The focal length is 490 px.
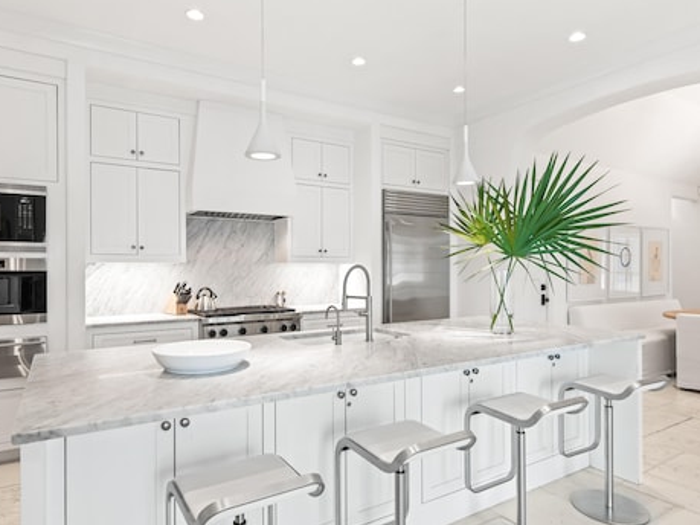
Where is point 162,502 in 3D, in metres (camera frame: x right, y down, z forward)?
(-0.65, 0.83, 1.67)

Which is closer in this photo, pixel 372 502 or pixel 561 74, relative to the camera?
pixel 372 502

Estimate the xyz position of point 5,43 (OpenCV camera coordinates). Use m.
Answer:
(-2.19, -1.39, 3.08)

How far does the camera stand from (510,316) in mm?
2739

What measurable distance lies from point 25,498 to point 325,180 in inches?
154

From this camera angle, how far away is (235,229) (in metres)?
4.75

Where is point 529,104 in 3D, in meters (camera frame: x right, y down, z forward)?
(1.66, -1.45, 4.55)

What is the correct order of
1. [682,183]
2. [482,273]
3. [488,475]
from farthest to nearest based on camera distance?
[682,183], [482,273], [488,475]

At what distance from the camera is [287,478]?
1425 millimetres

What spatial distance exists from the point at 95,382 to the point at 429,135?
4293 millimetres

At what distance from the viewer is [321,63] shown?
3.86m

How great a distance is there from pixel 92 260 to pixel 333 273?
94.5 inches

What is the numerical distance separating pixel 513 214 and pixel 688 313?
13.1 ft

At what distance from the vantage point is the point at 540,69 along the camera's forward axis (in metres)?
3.99

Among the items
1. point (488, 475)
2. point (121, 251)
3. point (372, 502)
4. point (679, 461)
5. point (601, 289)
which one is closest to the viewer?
point (372, 502)

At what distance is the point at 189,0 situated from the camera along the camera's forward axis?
2.93 m

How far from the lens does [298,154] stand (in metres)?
4.69

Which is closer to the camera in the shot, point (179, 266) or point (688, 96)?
point (179, 266)

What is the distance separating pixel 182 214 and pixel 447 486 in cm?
294

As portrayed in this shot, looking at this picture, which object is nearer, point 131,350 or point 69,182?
point 131,350

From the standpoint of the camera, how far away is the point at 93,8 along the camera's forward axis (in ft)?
9.84

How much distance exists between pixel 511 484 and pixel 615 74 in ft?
10.3

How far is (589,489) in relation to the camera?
2.79 m
